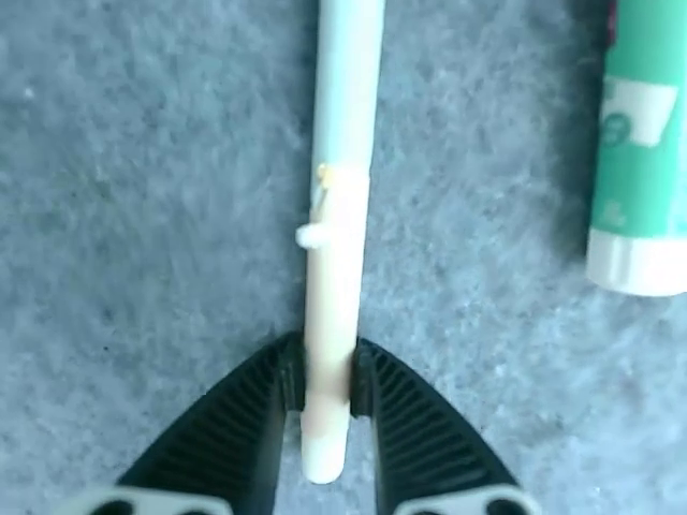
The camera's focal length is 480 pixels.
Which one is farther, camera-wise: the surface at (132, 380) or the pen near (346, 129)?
The surface at (132, 380).
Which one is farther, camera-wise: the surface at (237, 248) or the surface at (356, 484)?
The surface at (356, 484).
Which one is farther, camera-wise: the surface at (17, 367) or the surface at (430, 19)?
The surface at (17, 367).
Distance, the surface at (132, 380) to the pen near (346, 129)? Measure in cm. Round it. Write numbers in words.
Eight centimetres.
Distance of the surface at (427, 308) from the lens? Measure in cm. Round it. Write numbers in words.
Twelve centimetres.
